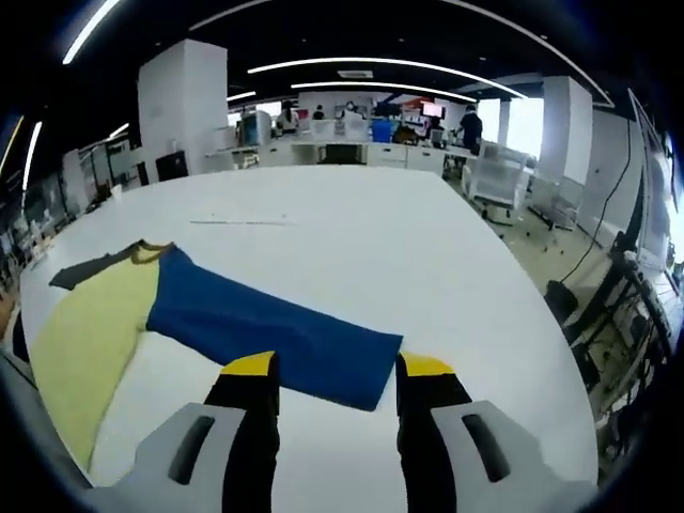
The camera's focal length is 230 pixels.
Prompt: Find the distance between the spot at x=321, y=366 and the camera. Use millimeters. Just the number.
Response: 194

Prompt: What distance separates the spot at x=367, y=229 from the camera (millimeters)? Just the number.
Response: 432

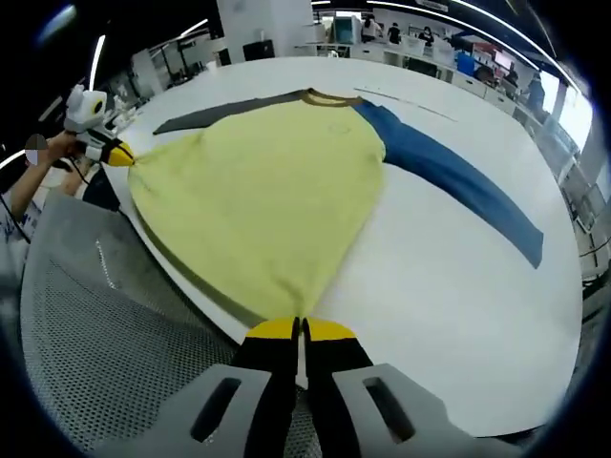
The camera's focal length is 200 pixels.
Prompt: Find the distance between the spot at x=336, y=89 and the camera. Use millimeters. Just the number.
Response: 437

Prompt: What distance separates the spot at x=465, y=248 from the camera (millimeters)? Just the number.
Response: 166

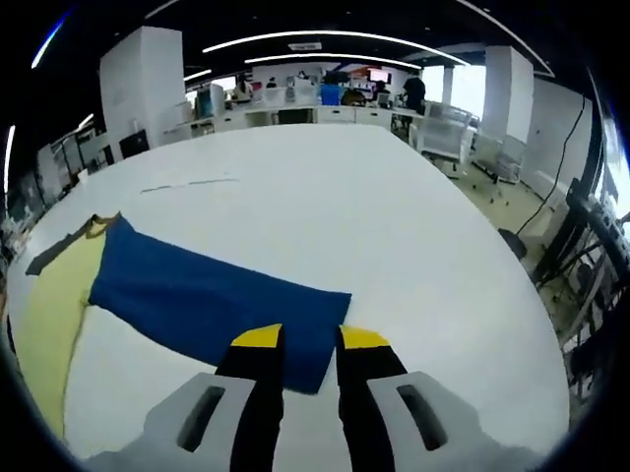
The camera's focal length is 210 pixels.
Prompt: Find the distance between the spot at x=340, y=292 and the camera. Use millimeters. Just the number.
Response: 173

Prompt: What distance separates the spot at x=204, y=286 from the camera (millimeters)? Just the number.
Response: 176

